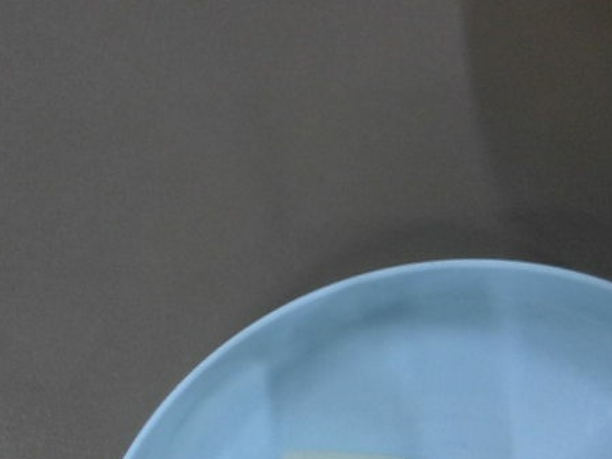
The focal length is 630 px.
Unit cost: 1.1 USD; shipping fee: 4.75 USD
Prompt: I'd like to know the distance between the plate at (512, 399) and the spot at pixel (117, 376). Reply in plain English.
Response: Looks like 0.10 m.

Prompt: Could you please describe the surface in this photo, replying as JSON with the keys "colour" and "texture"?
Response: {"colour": "dark grey-brown", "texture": "plain and mostly smooth"}

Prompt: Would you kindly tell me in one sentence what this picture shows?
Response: The picture shows part of a round, light blue dish on a plain grey-brown surface, with a pale object just peeking in at the bottom edge and shadows to the right.

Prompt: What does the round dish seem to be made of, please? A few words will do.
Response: Smooth plastic or glazed ceramic

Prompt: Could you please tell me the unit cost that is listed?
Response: The unit cost listed is 1.1 USD.

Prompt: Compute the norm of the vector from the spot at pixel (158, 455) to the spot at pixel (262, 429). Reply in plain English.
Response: About 0.03 m apart.

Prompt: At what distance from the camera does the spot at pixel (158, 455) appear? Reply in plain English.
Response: I'd say 0.15 m.

